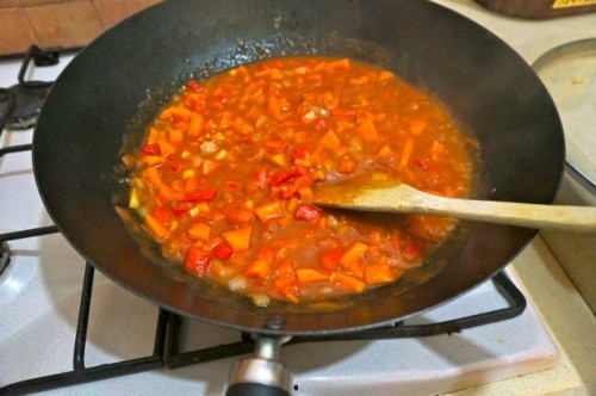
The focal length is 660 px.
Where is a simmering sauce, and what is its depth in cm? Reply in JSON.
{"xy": [278, 166], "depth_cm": 42.1}
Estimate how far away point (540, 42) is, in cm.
52.8
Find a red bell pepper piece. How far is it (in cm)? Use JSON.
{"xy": [200, 196], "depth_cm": 40.7}
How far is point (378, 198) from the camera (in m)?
0.36
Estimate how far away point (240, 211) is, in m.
0.40
